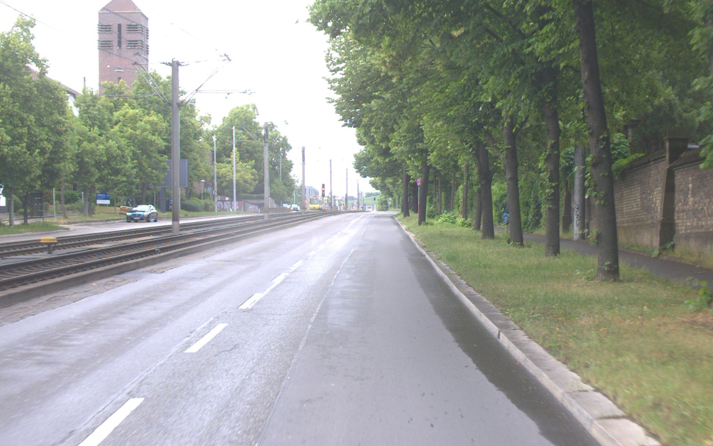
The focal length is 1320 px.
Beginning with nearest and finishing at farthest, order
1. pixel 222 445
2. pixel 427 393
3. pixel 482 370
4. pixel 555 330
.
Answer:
pixel 222 445, pixel 427 393, pixel 482 370, pixel 555 330

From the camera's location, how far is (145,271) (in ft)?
88.1

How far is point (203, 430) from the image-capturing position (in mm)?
8882

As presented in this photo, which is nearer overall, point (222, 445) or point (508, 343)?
point (222, 445)

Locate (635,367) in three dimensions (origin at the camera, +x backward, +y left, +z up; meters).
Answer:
(-10.44, -2.20, -1.14)

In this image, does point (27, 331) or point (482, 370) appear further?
point (27, 331)

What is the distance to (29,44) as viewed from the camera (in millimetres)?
72617

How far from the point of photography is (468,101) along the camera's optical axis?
123 ft

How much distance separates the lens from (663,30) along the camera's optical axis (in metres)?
21.6

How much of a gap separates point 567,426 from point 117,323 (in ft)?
26.9

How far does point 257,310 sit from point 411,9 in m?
13.3

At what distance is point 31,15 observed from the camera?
74090mm

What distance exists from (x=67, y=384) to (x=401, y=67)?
29.2m

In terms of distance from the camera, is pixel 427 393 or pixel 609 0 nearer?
pixel 427 393

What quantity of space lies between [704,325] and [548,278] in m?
8.43

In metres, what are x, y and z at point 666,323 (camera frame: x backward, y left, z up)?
(-14.05, -3.30, -1.07)

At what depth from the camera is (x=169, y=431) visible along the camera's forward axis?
341 inches

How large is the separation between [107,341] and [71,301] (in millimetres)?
5353

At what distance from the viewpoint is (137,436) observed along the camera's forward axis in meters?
8.62

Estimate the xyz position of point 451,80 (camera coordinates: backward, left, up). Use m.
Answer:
(-38.60, -2.77, 4.14)

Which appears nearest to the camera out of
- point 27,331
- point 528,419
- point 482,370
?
point 528,419

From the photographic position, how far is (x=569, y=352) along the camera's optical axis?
1220cm

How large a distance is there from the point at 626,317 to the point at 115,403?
20.8 ft
